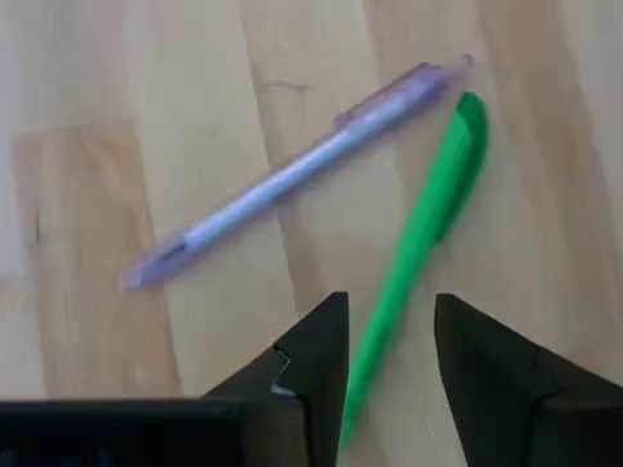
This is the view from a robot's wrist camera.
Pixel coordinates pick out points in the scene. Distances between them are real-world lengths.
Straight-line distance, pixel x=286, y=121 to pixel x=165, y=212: 6 centimetres.
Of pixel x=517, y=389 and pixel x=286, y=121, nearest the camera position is pixel x=517, y=389.
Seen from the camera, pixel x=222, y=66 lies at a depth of 17 centimetres.
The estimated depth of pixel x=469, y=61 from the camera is 17 centimetres.
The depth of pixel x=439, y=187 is 16 centimetres.
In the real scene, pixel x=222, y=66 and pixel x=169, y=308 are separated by 9 centimetres, point to point.
